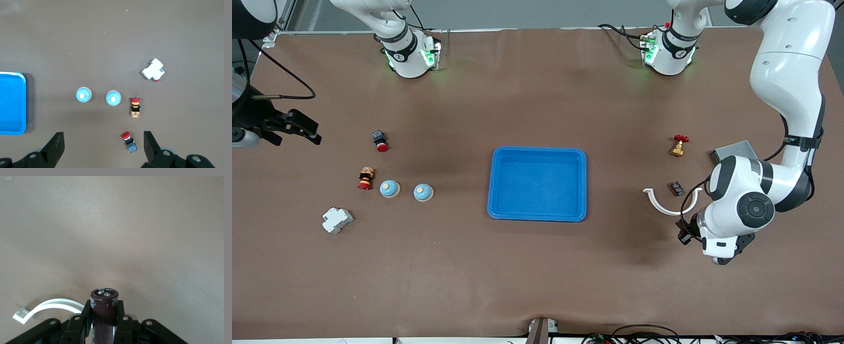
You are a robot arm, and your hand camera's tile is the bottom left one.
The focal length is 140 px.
camera-to-bracket at (49, 306) minus camera-to-capacitor at (103, 307)? No need to be exact.
10 cm
camera-to-surface at (20, 293) minus camera-to-surface at (121, 218)? No need to be exact.
4 cm
Would you say the surface at (35, 230) is behind the surface at (208, 184), depth-wise, from the camera's view?
Yes
Would you say the surface at (29, 243) sits under 52 cm away from the camera?
Yes
Is the surface at (105, 185) out past 40 cm from the camera?
No
